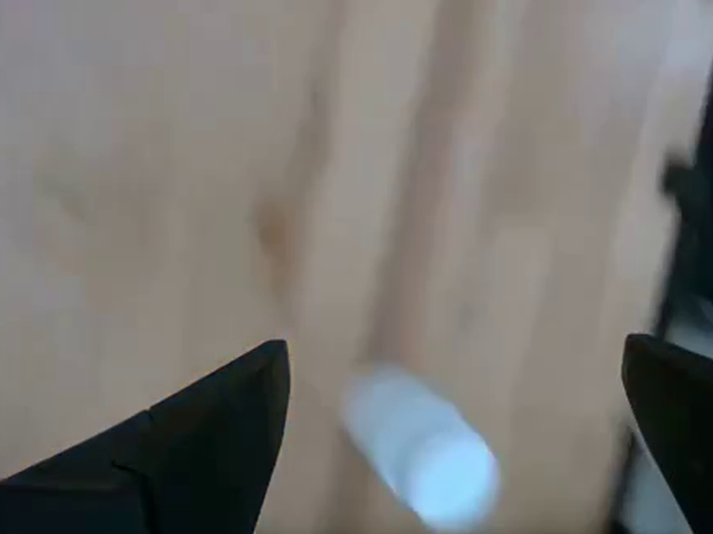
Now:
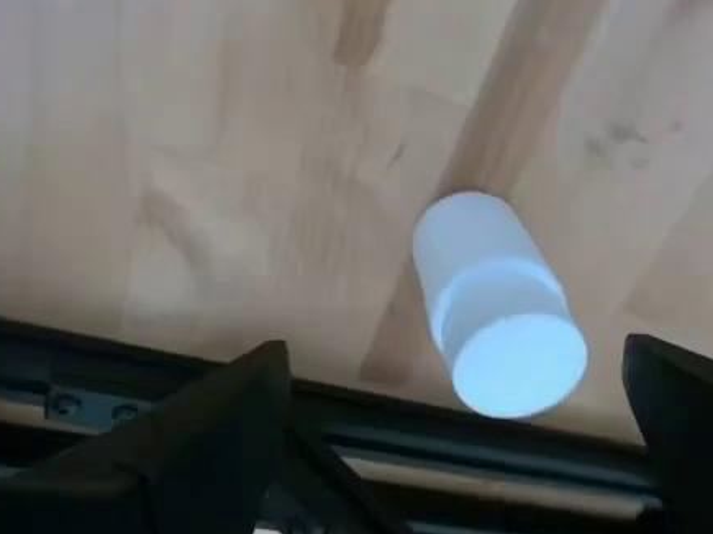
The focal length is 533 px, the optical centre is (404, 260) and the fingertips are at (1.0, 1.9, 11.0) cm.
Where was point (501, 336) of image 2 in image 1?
[434, 454]
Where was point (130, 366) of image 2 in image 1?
out of view
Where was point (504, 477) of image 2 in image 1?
out of view
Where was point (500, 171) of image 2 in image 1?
[396, 343]
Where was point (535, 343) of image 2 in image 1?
[460, 459]
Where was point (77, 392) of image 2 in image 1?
out of view
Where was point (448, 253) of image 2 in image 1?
[376, 409]
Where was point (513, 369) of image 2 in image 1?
[449, 479]
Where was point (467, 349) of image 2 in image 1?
[413, 471]
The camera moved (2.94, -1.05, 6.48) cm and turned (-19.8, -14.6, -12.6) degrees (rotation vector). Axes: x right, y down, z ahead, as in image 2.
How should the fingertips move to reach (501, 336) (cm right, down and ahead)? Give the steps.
In image 1: (434, 454)
Lens distortion: small
Corrected for the turn = (434, 454) rotated by (19.8, 14.6, 12.6) degrees = (546, 283)
Parallax in y = 283 − 336 = -53 px
Pixels from centre = 283 − 260 = 23 px
Depth = (focal length × move down − pixels from centre × move ahead) ÷ parallax = (533 × (-1.05) − 23 × 6.48) ÷ (-53) = (-559.65 − 149.04) ÷ (-53) = -708.69 ÷ (-53) = 13.4 cm
Right of the camera = (x − centre x) × depth ÷ focal length = (501 − 404) × 13.4 ÷ 533 = 2.4 cm
Down from the camera = (y − centre y) × depth ÷ focal length = (336 − 260) × 13.4 ÷ 533 = 1.9 cm
From the fingertips = (right, down, depth) − fingertips = (2.4, 1.9, 13.4) − (1.0, 1.9, 11.0) = (1.4, 0.0, 2.4) cm
If I closed now, would that point be between the fingertips? no
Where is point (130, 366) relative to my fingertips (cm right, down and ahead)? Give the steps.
In image 1: out of view, so can't triangulate
Depth by eye ≈ 20.1 cm
Right of the camera = (x − centre x) × depth ÷ focal length = (130 − 404) × 20.1 ÷ 533 = -10.3 cm
Down from the camera = (y − centre y) × depth ÷ focal length = (366 − 260) × 20.1 ÷ 533 = 4.0 cm
From the fingertips = (right, down, depth) − fingertips = (-10.3, 4.0, 20.1) − (1.0, 1.9, 11.0) = (-11.3, 2.1, 9.1) cm
If I closed now, would that point be between the fingertips? no
